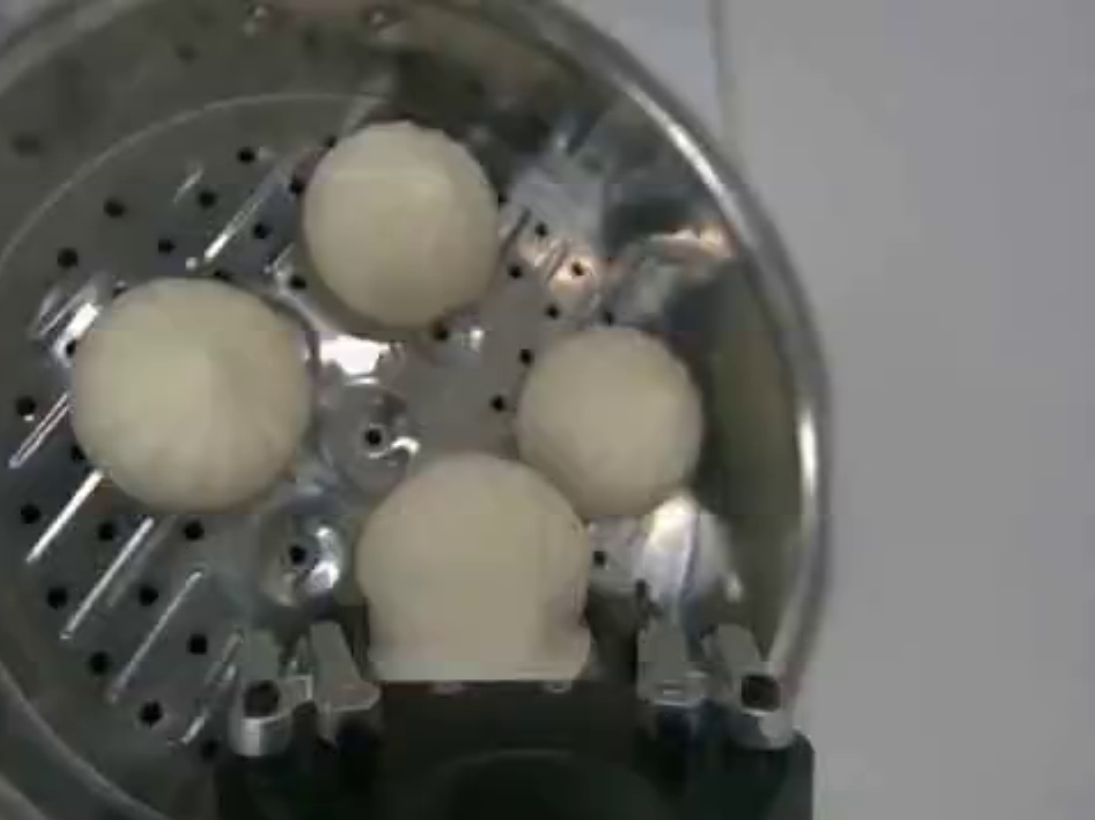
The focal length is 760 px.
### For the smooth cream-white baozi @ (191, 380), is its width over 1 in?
Yes.

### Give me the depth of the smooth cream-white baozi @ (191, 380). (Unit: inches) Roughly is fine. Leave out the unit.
9

